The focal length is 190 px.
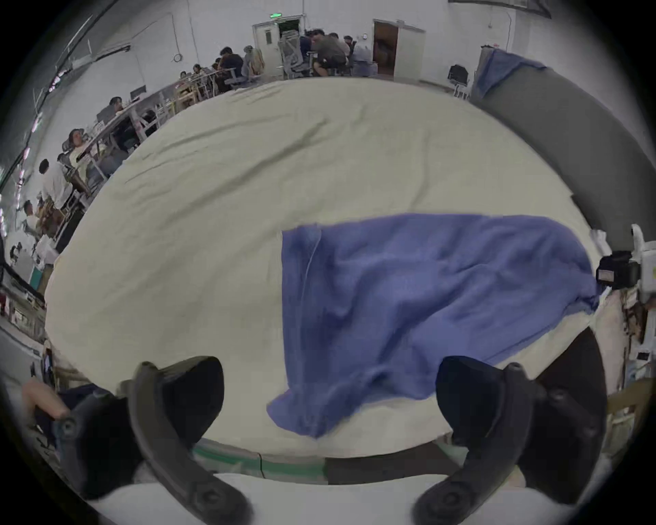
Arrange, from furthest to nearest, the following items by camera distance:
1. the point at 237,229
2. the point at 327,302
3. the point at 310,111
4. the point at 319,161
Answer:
the point at 310,111 → the point at 319,161 → the point at 237,229 → the point at 327,302

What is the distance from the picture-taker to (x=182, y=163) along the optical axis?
0.319 m

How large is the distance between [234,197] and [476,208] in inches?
13.88

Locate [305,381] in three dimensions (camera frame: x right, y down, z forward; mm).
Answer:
(-20, 104, 149)

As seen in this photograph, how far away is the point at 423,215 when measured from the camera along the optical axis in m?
0.219

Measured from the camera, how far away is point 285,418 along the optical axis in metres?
0.133

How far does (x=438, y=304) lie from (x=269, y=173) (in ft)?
0.921

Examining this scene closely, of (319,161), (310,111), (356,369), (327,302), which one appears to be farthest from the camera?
(310,111)

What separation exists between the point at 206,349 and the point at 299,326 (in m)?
0.102

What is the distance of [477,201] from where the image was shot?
239 mm

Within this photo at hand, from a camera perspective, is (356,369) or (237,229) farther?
(237,229)

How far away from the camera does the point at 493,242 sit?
0.645 ft

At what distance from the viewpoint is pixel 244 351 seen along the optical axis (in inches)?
6.40

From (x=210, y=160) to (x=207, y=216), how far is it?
17.6 cm

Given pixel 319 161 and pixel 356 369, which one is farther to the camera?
pixel 319 161

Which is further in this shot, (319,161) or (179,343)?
(319,161)

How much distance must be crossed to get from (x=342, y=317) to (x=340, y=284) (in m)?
0.031

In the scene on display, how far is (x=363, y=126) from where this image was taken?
1.160 feet

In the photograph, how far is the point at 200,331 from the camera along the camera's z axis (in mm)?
165

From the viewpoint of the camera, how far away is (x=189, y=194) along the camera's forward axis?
0.833 feet

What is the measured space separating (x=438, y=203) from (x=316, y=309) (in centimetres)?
21.2

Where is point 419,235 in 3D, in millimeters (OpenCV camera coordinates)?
(105, -32, 208)

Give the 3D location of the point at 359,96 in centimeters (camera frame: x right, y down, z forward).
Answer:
(11.0, -59.5, 52.2)
